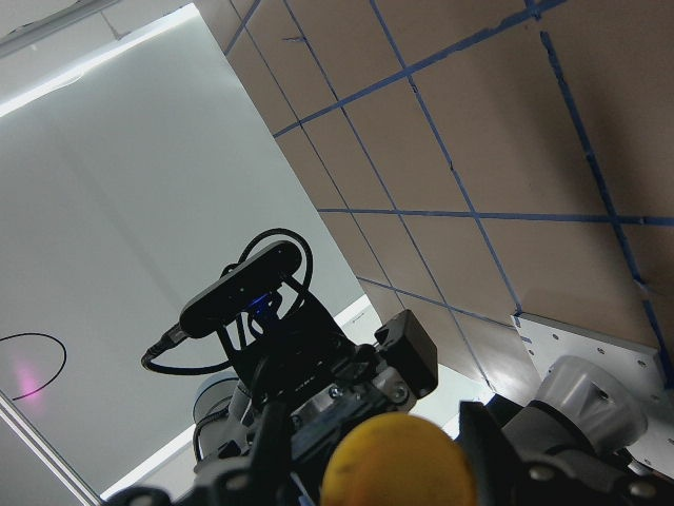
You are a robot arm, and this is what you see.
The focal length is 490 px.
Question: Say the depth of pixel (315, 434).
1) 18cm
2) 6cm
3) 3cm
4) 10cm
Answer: 1

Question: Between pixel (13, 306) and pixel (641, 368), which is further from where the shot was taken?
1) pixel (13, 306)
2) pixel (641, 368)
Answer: 1

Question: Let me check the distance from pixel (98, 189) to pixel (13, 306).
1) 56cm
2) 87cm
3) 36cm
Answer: 1

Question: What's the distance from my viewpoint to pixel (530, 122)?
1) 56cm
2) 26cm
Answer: 1

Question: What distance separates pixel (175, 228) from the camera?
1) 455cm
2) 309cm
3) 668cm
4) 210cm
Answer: 4

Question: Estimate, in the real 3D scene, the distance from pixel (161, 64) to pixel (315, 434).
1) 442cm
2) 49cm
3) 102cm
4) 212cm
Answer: 4

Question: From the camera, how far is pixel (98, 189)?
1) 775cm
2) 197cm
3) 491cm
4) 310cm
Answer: 2

